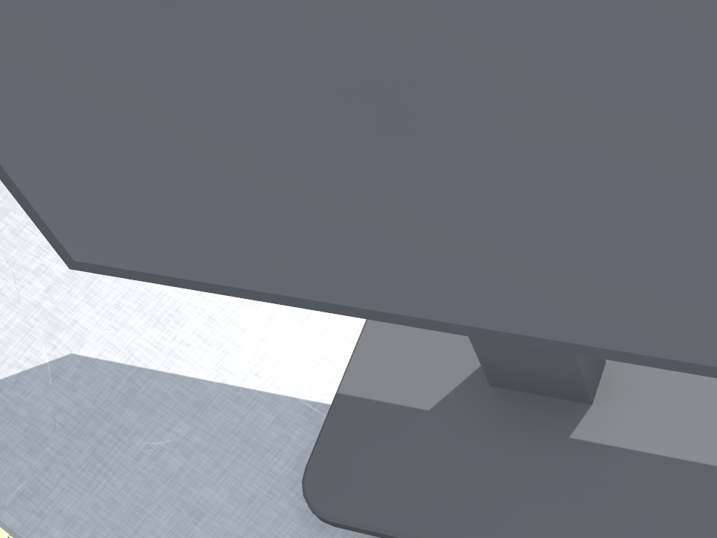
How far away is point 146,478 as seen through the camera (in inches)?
32.96

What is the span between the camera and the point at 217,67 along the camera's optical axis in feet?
2.02

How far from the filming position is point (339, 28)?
0.56m

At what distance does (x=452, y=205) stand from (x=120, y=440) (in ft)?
0.99

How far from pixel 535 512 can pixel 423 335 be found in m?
0.12

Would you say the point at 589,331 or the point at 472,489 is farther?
the point at 472,489

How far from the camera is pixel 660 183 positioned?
22.65 inches

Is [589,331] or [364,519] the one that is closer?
[589,331]

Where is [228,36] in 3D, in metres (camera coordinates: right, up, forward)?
(-0.050, 0.090, 0.595)

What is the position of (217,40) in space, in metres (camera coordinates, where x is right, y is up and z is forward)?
(-0.055, 0.089, 0.600)

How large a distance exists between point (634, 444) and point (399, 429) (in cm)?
12.1

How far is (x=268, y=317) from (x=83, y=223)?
13.9 centimetres

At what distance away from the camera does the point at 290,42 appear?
58.4 centimetres

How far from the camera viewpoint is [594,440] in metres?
0.76

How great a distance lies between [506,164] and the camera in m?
0.60

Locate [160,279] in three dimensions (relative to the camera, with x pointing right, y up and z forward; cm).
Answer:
(-10.3, -0.6, 80.5)

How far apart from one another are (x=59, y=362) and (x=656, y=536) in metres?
0.37

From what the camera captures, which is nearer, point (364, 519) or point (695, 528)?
point (695, 528)

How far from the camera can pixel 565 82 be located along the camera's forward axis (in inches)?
21.44

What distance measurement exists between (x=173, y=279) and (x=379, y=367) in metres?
0.12

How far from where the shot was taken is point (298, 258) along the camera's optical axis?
0.73m
